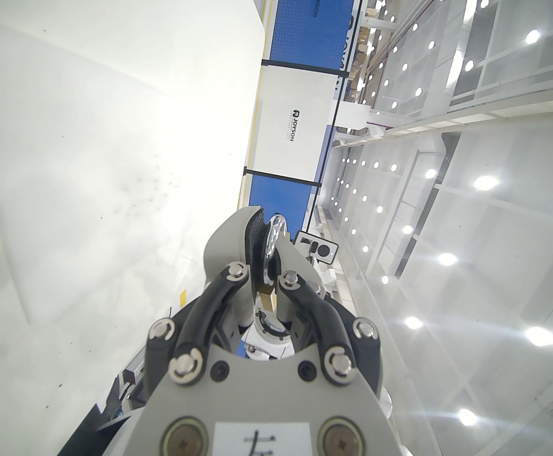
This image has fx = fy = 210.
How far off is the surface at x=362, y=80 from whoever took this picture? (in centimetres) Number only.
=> 1035.6
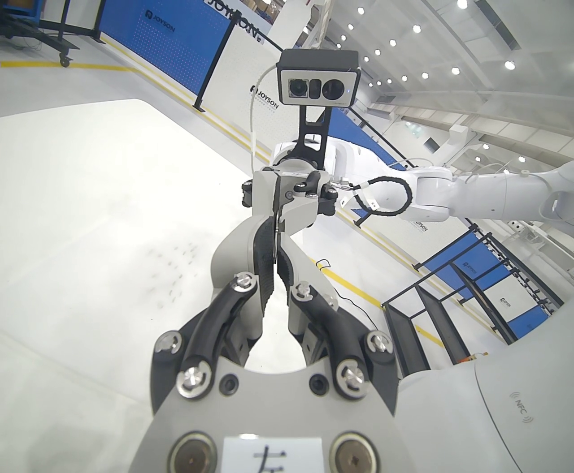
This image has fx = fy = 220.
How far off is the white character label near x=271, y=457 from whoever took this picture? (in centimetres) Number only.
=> 4.6
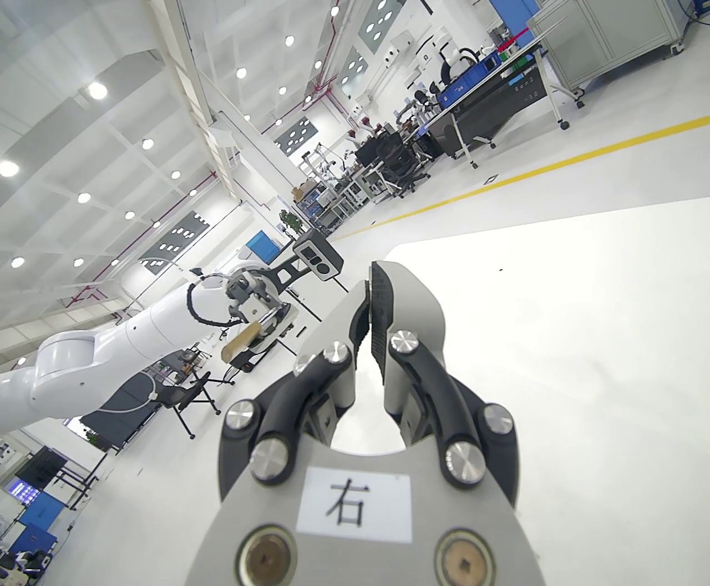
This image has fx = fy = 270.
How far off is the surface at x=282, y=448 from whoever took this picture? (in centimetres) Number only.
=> 6.1
